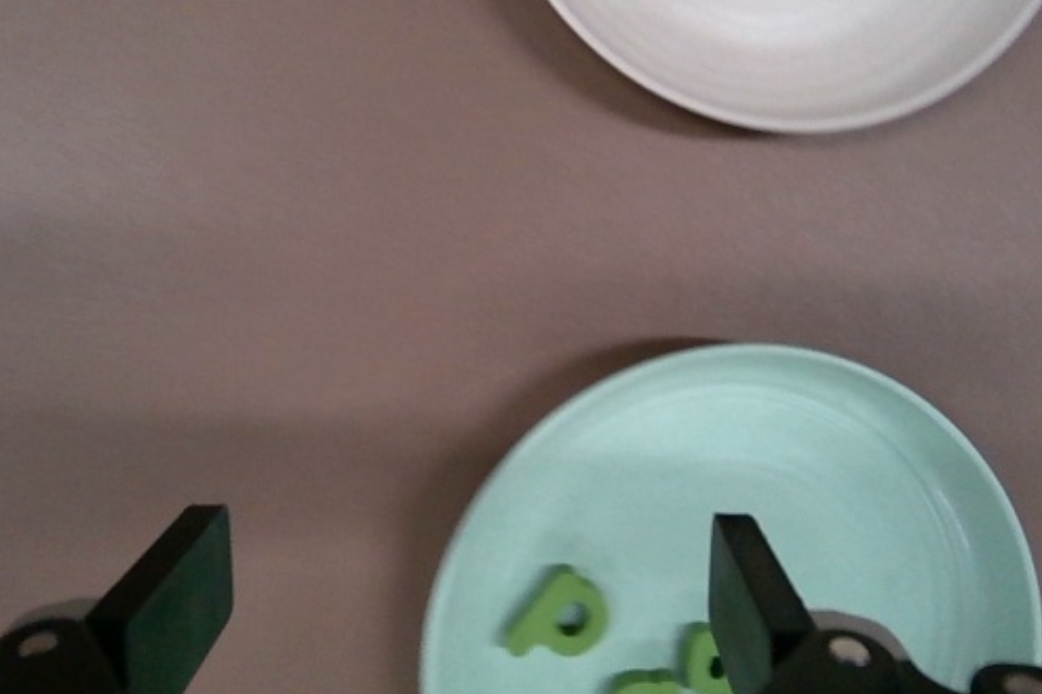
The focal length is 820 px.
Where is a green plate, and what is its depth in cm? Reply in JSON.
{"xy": [889, 519], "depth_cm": 27.2}
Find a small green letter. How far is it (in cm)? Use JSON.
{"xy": [566, 619], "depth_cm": 26.5}
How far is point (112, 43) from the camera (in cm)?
25.5
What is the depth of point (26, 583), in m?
0.254
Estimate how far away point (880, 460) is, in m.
0.269
